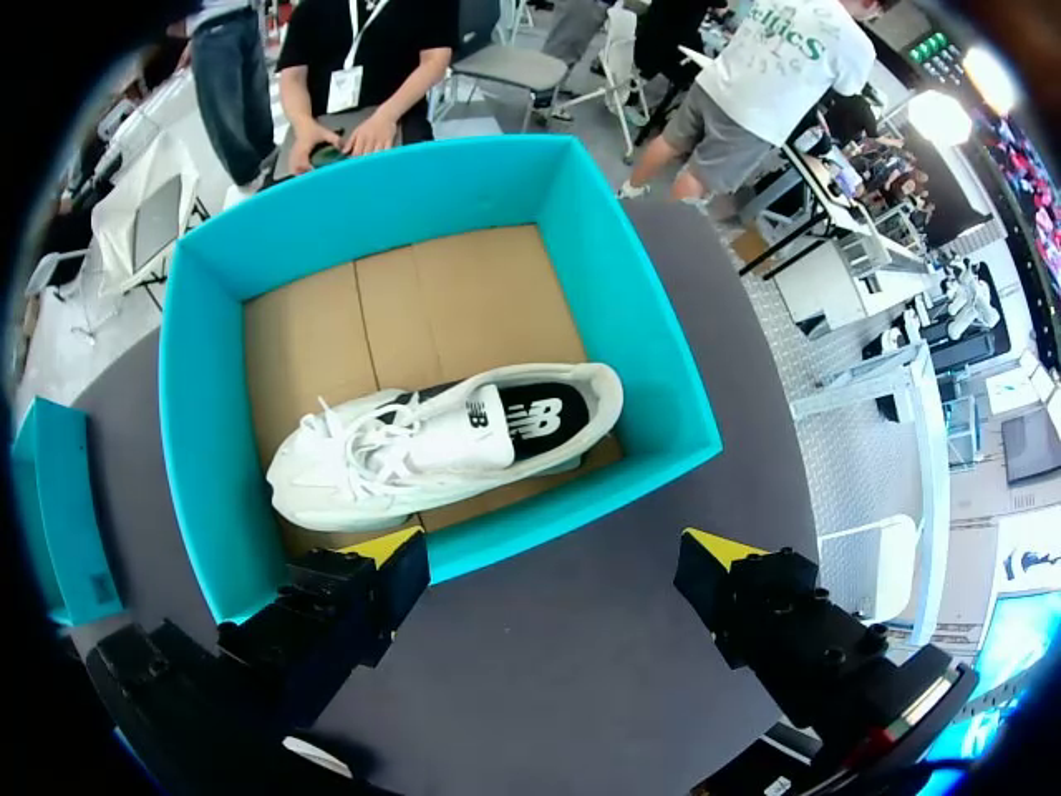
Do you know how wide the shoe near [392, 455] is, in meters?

Around 0.076 meters across.

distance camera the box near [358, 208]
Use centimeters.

Roughly 23.4 centimeters from the viewpoint.

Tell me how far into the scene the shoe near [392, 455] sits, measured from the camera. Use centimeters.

Approximately 20.7 centimeters.

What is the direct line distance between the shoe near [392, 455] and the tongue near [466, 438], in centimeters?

Roughly 5.2 centimeters.

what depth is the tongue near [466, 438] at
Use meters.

Roughly 0.211 meters.

